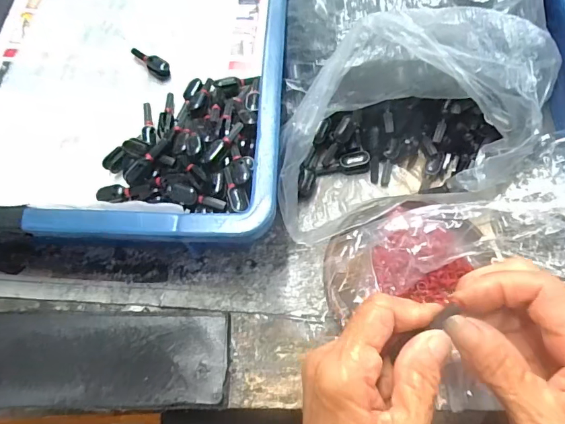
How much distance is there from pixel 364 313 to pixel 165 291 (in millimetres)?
162

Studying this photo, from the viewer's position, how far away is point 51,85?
0.37 meters

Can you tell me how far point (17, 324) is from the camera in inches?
11.42

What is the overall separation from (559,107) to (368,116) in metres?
0.14

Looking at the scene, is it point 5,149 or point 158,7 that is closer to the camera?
point 5,149

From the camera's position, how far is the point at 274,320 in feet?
0.96

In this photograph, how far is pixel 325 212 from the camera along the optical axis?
0.32 metres

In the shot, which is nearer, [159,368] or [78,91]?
[159,368]

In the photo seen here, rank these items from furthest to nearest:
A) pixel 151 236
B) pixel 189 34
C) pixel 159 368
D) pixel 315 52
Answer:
pixel 189 34 → pixel 315 52 → pixel 159 368 → pixel 151 236

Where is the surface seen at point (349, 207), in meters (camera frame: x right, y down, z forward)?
(0.051, -0.003, 0.322)

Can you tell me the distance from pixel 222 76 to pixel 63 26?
16.5 centimetres

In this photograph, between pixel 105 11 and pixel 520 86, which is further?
pixel 105 11

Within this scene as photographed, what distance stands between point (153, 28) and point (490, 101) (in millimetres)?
307

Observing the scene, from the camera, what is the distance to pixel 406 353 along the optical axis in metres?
0.19

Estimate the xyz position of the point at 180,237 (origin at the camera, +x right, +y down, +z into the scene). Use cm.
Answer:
(-5.9, 1.5, 24.4)

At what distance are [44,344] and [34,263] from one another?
6.7 cm

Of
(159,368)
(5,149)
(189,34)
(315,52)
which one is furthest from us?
(189,34)

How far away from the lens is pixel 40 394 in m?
0.26

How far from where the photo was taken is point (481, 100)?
27.5 cm

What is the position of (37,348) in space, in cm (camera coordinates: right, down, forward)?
(-16.0, 8.9, 27.6)

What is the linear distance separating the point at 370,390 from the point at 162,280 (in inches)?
7.11

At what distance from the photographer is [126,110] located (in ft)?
1.20

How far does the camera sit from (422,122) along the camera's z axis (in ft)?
1.08
